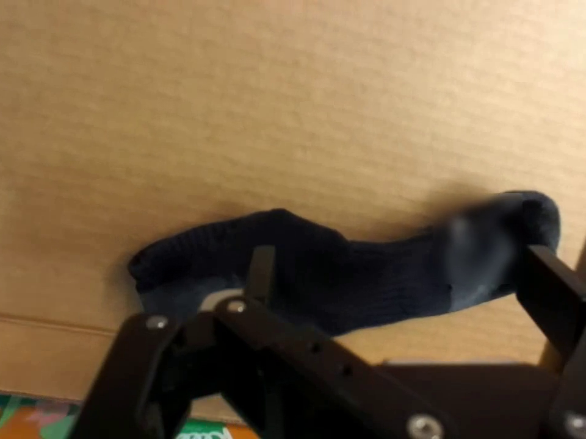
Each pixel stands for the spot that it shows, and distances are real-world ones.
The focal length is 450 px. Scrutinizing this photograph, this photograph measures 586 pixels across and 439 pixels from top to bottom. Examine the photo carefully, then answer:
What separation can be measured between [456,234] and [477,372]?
0.101 meters

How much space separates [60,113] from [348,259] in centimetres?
13.4

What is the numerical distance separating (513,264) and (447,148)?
6.0cm

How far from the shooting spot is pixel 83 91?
7.45 inches

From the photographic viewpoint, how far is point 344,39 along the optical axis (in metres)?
0.191

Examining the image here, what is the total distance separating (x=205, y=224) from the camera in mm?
206

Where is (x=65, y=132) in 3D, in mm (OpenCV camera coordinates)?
(-95, -36, 193)

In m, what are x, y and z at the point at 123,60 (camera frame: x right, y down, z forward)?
(-0.069, -0.065, 0.187)

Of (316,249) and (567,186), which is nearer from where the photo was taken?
(316,249)

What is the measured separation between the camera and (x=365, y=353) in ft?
0.740

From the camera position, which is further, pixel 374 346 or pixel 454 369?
pixel 374 346

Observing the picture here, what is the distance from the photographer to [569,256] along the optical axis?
22.3cm

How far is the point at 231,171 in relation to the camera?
201 millimetres

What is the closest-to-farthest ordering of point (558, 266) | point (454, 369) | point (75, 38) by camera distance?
point (454, 369) < point (558, 266) < point (75, 38)

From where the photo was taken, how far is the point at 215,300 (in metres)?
0.197

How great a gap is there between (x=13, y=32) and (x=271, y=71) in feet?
0.332

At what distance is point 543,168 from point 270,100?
0.443ft

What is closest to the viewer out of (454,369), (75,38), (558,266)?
(454,369)

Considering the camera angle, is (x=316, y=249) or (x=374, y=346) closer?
(x=316, y=249)

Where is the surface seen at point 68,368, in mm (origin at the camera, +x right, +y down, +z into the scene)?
(-93, 62, 192)

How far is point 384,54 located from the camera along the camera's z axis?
19.4 cm

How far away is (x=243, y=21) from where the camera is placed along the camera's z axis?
0.612 ft

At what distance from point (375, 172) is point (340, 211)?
0.024m
